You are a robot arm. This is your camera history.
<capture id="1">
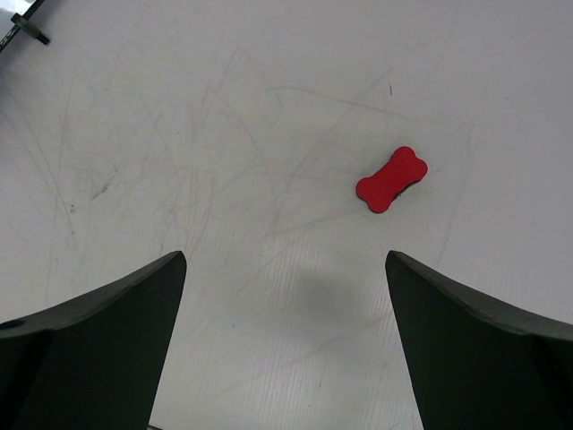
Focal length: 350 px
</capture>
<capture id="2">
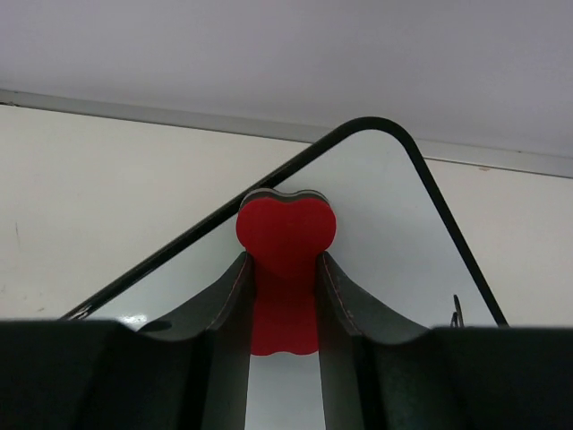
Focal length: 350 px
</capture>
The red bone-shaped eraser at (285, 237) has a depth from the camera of 0.138 m.
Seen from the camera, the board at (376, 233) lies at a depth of 0.173 m.
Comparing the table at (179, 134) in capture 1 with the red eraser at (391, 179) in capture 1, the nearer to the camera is the red eraser.
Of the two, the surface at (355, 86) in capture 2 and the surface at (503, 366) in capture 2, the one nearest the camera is the surface at (503, 366) in capture 2.
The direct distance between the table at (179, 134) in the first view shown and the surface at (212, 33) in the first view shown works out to 0.137 m.
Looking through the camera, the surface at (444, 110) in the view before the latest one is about 0.373 m away.
